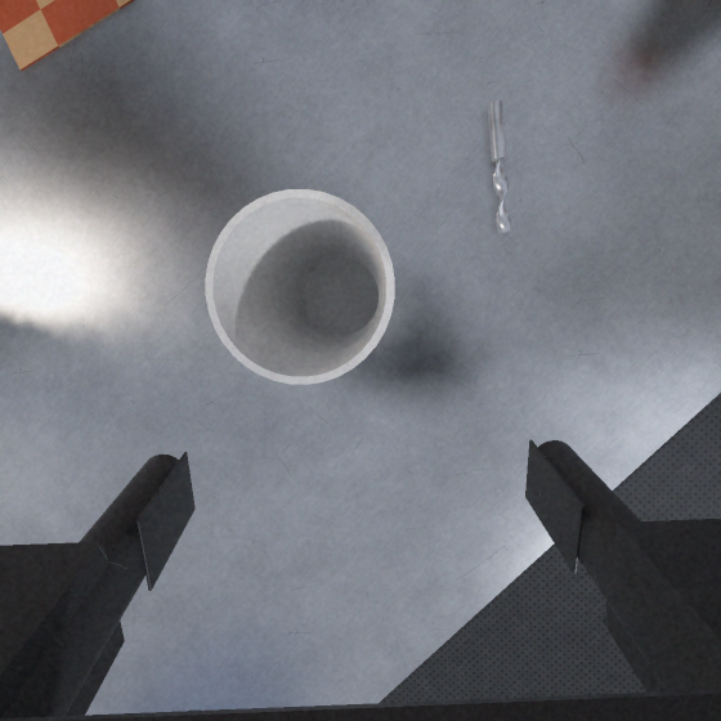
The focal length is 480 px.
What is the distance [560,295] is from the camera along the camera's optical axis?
0.268 m

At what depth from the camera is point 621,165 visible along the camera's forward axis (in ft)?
0.845

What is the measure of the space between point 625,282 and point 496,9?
0.533 ft

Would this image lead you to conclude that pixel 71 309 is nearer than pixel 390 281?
No

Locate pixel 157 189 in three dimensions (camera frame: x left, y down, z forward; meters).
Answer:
(0.122, -0.103, 0.288)

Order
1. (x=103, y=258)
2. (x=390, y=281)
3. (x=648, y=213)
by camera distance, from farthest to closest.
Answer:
(x=103, y=258) → (x=648, y=213) → (x=390, y=281)

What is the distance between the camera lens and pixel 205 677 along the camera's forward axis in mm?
319

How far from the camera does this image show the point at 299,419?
29.3 cm

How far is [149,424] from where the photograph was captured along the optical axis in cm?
30.5

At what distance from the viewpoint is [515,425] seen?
0.278m

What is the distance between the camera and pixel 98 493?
0.314 meters

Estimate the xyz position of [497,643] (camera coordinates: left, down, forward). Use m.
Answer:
(-0.302, 0.623, 1.058)

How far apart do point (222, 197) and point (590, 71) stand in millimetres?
214

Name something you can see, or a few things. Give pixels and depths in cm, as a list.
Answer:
- cup (300, 286): 27.4 cm

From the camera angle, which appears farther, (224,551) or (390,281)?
(224,551)

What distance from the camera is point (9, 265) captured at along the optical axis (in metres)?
0.305

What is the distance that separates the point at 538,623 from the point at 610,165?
1.067 m

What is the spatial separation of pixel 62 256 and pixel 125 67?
0.391 feet
